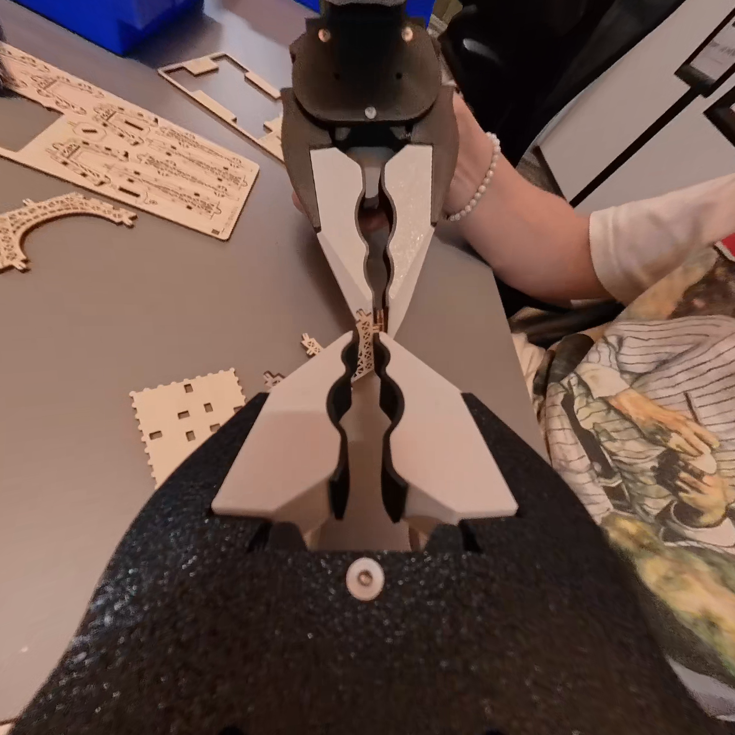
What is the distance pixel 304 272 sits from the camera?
0.22 m

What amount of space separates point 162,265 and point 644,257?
0.41 metres

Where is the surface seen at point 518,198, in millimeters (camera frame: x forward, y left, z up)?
(276, -135, 151)

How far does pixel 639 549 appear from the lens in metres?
0.23

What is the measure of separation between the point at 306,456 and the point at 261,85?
1.220 ft

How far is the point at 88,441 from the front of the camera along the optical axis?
130 mm

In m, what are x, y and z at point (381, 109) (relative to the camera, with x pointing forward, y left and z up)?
(0.153, -0.007, 0.128)

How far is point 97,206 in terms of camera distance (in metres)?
0.17

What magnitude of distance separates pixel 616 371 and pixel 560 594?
11.80 inches

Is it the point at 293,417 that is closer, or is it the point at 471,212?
the point at 293,417

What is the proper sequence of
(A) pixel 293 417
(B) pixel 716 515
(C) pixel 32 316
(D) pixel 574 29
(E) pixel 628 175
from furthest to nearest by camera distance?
(E) pixel 628 175 → (D) pixel 574 29 → (B) pixel 716 515 → (C) pixel 32 316 → (A) pixel 293 417

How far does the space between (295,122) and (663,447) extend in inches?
13.16

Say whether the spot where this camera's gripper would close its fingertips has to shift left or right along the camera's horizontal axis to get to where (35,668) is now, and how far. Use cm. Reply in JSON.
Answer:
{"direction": "left", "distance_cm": 10.7}

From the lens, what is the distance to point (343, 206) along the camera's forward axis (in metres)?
0.16

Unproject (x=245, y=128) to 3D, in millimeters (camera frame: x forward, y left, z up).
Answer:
(261, 103, 202)

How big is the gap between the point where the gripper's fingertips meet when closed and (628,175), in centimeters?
288.9

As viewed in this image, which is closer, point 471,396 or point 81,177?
point 471,396

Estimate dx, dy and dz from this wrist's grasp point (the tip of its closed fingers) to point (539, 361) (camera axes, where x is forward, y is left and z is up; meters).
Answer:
(0.193, -0.193, -0.008)

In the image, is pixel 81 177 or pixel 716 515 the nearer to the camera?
pixel 81 177

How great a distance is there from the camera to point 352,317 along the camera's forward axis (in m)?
0.22

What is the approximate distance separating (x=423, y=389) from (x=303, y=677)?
2.82 inches

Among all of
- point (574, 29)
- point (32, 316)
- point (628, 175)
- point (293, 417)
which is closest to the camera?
point (293, 417)

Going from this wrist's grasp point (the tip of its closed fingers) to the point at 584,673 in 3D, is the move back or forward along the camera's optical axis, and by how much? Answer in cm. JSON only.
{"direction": "back", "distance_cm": 11.2}

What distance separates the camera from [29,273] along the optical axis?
0.15 metres

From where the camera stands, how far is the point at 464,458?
76 mm

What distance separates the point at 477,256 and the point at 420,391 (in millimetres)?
282

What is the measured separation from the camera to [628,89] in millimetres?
2343
